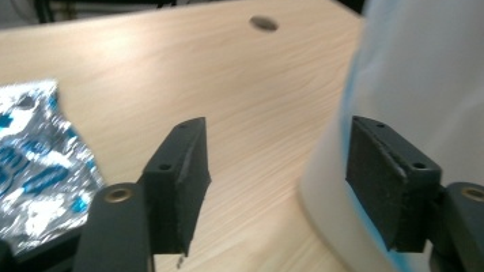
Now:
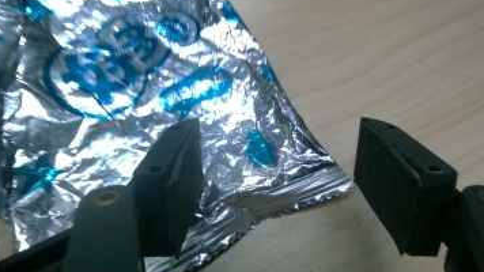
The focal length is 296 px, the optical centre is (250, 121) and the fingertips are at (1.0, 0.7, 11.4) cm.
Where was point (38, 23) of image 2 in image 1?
out of view
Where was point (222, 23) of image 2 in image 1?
[66, 140]
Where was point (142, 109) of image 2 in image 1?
[8, 196]
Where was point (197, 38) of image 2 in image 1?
[49, 151]
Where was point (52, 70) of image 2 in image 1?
out of view
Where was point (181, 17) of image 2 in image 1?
[40, 139]
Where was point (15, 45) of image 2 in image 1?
out of view
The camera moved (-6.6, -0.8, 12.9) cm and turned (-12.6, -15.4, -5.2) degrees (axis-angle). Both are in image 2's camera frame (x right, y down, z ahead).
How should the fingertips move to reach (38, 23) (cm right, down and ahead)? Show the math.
In image 1: out of view, so can't triangulate
Depth ≈ 13.2 cm
Right of the camera = (x − centre x) × depth / focal length = (38 − 250) × 13.2 / 296 = -9.5 cm
Down from the camera = (y − centre y) × depth / focal length = (23 − 121) × 13.2 / 296 = -4.4 cm
From the fingertips = (right, down, depth) − fingertips = (-9.5, -4.4, 13.2) − (1.0, 0.7, 11.4) = (-10.5, -5.1, 1.8) cm
Would the fingertips close on that exact spot? no
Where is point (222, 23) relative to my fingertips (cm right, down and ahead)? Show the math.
In image 1: (66, 140)
Lens distortion: small
Without the rotation = (66, 140) rotated by (12.6, 15.4, 5.2) degrees = (163, 64)
Shift in x = 163 − 222 = -59 px
Pixels from centre = 163 − 250 = -87 px
Depth = (focal length × move right − pixels from centre × move ahead) / shift = (296 × (-6.6) − (-87) × 12.9) / (-59) = (-1953.6 − (-1122.3)) / (-59) = -831.3 / (-59) = 14.1 cm
Right of the camera = (x − centre x) × depth / focal length = (222 − 250) × 14.1 / 296 = -1.3 cm
Down from the camera = (y − centre y) × depth / focal length = (23 − 121) × 14.1 / 296 = -4.7 cm
From the fingertips = (right, down, depth) − fingertips = (-1.3, -4.7, 14.1) − (1.0, 0.7, 11.4) = (-2.3, -5.4, 2.7) cm
Would the fingertips close on that exact spot? no
